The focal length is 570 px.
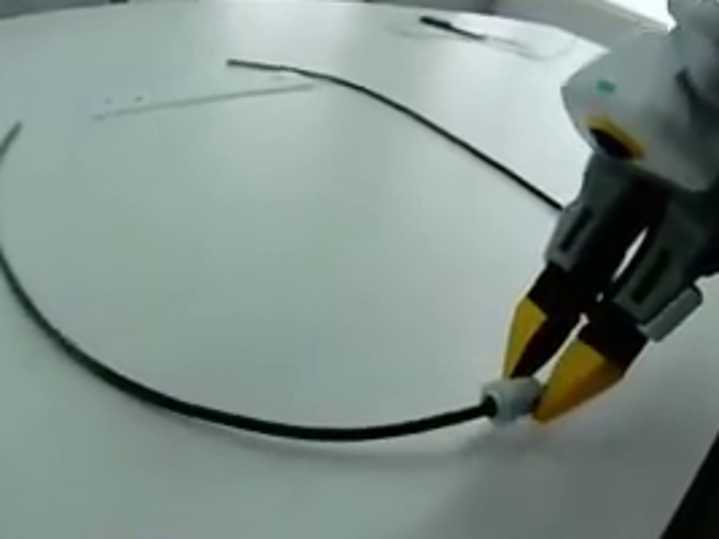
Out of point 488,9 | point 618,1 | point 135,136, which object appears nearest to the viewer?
point 135,136

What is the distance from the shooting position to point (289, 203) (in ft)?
1.438

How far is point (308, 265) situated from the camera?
374 mm

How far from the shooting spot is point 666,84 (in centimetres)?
18.6

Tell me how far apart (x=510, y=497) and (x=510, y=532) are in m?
0.020

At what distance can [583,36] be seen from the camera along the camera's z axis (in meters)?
2.425

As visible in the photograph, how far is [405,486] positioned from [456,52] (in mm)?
1003

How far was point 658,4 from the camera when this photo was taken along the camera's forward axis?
83.78 inches

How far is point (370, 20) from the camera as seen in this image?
47.86 inches

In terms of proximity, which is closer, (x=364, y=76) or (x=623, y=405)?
(x=623, y=405)

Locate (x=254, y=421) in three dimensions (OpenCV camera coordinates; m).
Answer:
(-0.050, 0.069, 0.255)

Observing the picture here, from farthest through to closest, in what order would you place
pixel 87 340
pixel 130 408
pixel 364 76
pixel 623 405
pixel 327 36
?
pixel 327 36 > pixel 364 76 > pixel 623 405 > pixel 87 340 > pixel 130 408

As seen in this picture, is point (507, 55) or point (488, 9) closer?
point (507, 55)

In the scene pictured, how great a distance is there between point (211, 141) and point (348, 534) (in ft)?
1.285

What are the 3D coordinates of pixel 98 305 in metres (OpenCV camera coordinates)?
(-0.152, 0.018, 0.305)

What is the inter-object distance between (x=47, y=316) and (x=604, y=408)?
328 millimetres

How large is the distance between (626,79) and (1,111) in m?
0.585

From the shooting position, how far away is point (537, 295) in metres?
0.281

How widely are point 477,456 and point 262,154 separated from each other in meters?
0.341

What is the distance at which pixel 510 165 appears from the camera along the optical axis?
599 mm

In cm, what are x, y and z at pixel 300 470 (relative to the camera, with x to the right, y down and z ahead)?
(-2.8, 8.8, 24.3)

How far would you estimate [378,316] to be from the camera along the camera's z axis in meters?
0.344

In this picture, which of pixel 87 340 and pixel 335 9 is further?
pixel 335 9
